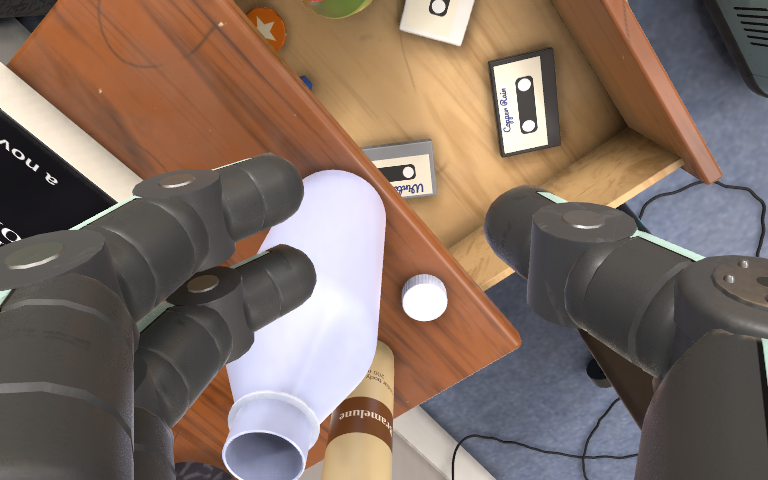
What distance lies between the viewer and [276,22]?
1.580ft

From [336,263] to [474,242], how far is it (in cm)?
33.0

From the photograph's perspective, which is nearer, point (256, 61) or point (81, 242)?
point (81, 242)

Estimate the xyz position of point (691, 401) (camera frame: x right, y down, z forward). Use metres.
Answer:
(0.043, 0.023, 0.070)

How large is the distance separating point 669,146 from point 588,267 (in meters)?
0.393

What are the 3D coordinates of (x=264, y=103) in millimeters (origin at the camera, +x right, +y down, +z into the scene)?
(-87, -99, 360)

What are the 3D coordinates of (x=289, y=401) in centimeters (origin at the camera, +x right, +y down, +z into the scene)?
(-3.8, 6.4, 19.7)

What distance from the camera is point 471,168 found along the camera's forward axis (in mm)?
548

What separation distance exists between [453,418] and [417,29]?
1017mm

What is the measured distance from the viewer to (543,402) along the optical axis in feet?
3.968

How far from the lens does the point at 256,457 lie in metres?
0.206

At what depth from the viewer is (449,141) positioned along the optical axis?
1.755ft

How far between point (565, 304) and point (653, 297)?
0.022m

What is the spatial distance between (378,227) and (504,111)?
0.800ft

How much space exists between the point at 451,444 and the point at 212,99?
3.668 feet

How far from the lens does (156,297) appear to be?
0.105 m

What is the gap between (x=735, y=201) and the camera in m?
0.962

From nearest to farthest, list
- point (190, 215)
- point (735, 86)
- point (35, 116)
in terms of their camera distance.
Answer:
point (190, 215)
point (35, 116)
point (735, 86)

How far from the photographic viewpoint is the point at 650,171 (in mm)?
436

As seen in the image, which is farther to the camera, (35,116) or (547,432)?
(547,432)

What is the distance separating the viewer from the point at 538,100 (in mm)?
500

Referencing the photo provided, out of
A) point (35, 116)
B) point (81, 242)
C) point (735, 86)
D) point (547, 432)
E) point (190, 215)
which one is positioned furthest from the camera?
point (547, 432)
